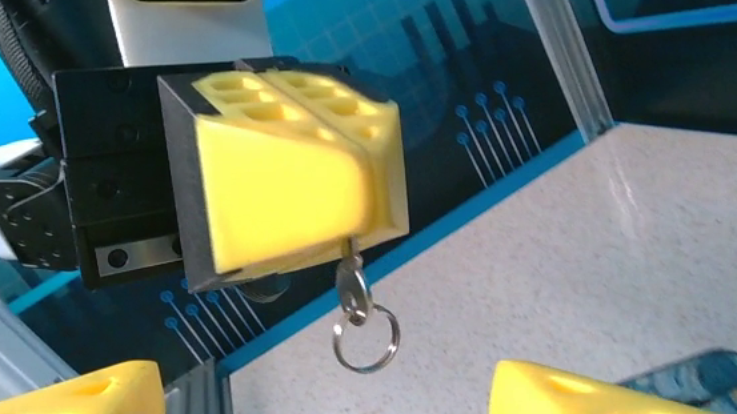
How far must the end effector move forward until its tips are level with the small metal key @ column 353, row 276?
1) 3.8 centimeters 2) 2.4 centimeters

2

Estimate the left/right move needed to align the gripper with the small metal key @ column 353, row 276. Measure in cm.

right 0.6 centimeters

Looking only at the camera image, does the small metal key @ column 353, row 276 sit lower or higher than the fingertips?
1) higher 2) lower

1

